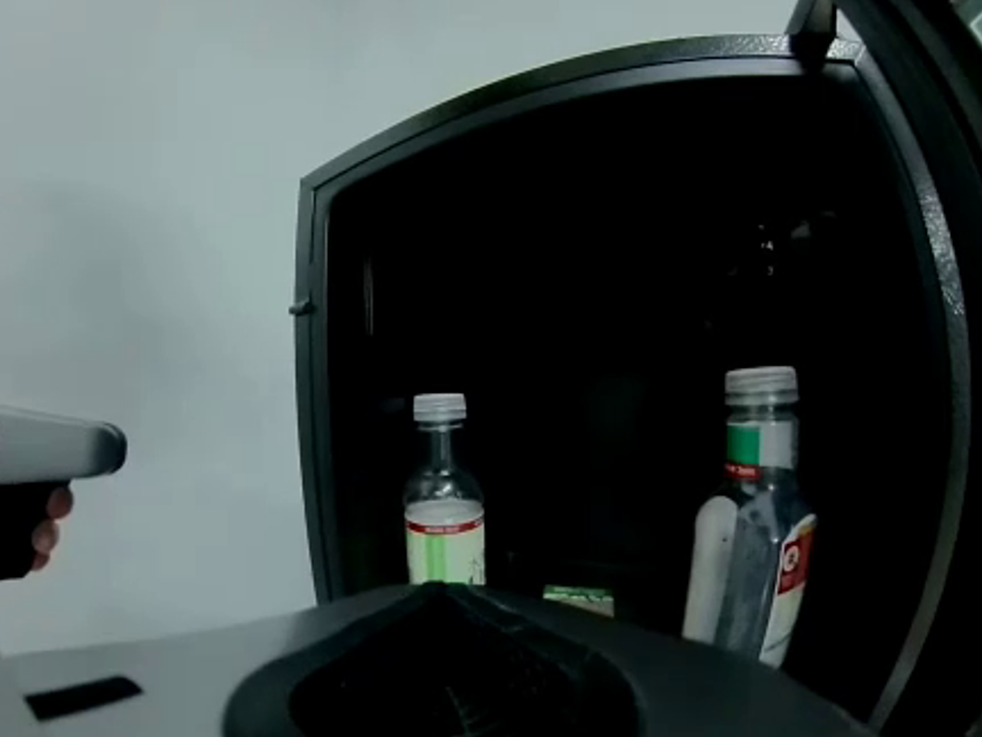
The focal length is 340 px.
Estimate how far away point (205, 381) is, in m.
0.465
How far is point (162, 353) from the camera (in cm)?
40.6
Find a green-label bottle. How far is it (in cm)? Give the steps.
Position in the image: (444, 499)
Edges: (405, 490), (478, 490)
Apparent size = 478 - 405 = 73 px
Actual size: about 5.4 cm
Depth = focal length * actual size / apparent size = 340 * 5.4 / 73 = 25.2 cm
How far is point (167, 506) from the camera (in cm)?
40.6
